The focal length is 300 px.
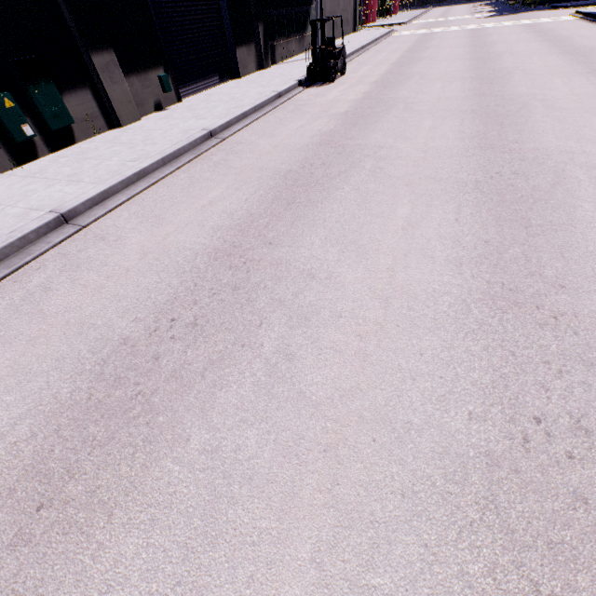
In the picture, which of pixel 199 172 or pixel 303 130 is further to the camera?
pixel 303 130

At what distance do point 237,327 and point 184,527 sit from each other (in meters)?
1.86

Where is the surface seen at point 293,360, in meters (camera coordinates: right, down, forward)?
(-0.04, 0.64, 3.06)

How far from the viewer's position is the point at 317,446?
96.0 inches

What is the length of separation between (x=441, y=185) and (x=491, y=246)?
6.43 feet

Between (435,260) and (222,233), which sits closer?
(435,260)

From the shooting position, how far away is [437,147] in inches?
270

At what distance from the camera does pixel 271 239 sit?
4730 mm

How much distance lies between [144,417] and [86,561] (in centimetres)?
100

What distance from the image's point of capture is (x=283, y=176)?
6504mm

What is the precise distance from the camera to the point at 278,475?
2312 millimetres

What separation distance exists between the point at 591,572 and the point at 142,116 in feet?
47.5

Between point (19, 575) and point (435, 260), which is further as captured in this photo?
point (435, 260)

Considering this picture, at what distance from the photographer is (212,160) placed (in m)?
7.67

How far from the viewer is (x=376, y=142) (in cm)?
747

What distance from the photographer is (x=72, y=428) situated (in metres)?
2.75

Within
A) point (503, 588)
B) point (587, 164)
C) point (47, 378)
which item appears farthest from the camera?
point (587, 164)

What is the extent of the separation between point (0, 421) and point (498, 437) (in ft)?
14.7

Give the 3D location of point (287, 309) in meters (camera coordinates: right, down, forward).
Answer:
(-0.13, 0.14, 3.59)

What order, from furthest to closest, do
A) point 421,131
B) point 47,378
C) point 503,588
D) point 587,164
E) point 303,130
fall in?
1. point 303,130
2. point 421,131
3. point 587,164
4. point 47,378
5. point 503,588

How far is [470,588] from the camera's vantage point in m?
1.78

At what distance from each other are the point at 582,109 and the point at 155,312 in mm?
11358

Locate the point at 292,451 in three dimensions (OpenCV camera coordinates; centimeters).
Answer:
(-4, 125, 243)
